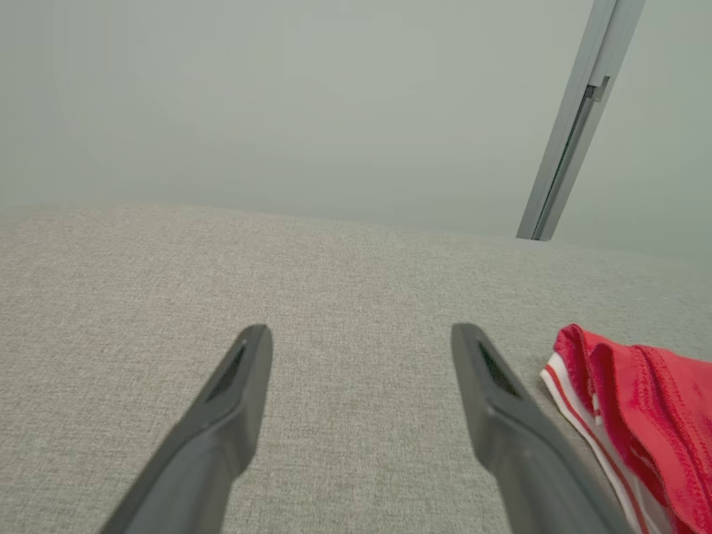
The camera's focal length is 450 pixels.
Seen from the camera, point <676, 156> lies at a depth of 0.704 m.
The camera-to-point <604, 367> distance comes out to 0.215 m.
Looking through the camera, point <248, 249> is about 0.373 m away.
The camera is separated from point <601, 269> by 0.404 m.
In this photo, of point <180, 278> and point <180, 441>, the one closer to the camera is point <180, 441>.
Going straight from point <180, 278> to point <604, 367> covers 0.270 m.
